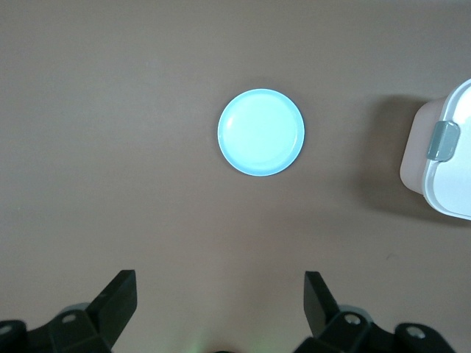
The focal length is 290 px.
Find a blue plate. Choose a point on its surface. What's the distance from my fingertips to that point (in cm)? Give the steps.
Where the fingertips would meet: at (219, 287), depth ≈ 16.4 cm
Blue plate: at (260, 129), depth ≈ 62.4 cm
Ahead = object depth - fingertip depth = 62.4 - 16.4 = 46.0 cm
Right of the fingertips ≈ 6.1 cm
Down from the fingertips ≈ -17.3 cm
Distance = √(ahead² + right² + down²) = √(46.0² + 6.1² + (-17.3)²) = 49.5 cm
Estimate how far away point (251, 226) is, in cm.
66.3
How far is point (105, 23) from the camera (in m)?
0.611
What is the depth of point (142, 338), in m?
0.719
